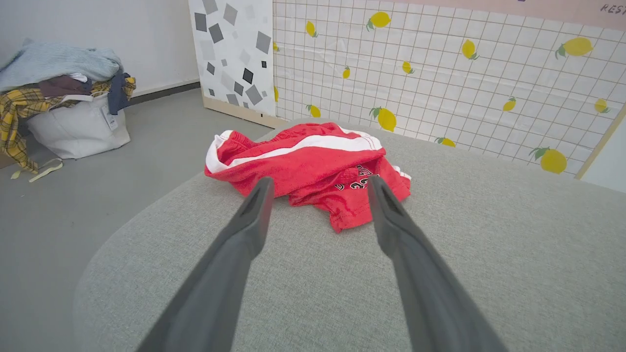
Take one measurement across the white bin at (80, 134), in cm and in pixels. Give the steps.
Real span ~ 21.6 cm
Edges: (72, 106), (87, 156)
Span in pixels = sqrt((87 - 72)**2 + (156 - 106)**2) = 52 px
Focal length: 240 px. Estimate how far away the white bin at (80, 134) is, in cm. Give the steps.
Distance = focal length * real span / span in pixels = 240 * 21.6 / 52 = 99.7 cm
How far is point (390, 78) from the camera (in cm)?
90.9
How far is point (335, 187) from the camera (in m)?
0.31
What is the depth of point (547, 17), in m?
0.64
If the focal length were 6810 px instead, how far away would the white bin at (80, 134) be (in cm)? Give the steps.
Distance = focal length * real span / span in pixels = 6810 * 21.6 / 52 = 2828.8 cm
